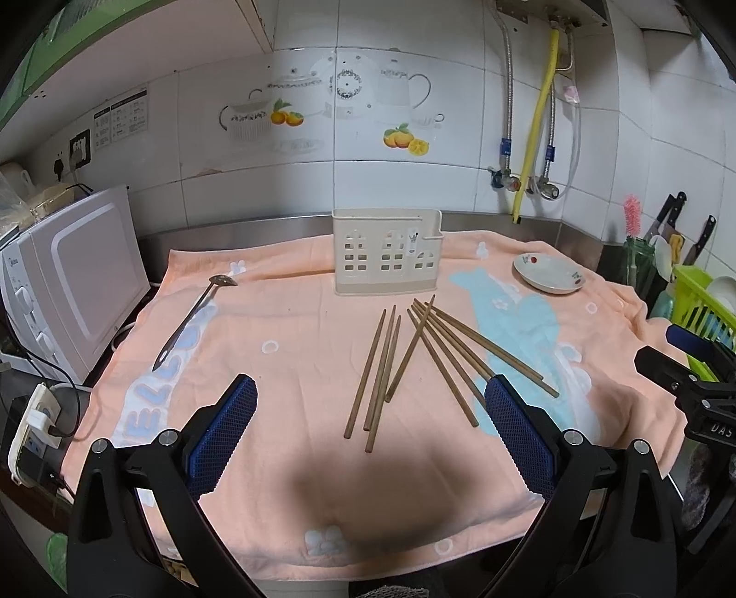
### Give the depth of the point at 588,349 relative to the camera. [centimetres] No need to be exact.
Estimated at 37 cm.

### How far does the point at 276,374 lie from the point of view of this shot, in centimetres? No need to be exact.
The depth is 34 cm.

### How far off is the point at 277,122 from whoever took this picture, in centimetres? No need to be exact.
About 45 cm.

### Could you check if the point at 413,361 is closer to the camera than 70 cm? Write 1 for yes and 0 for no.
1

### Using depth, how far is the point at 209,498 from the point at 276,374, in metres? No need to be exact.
Around 0.18 m, point to point.

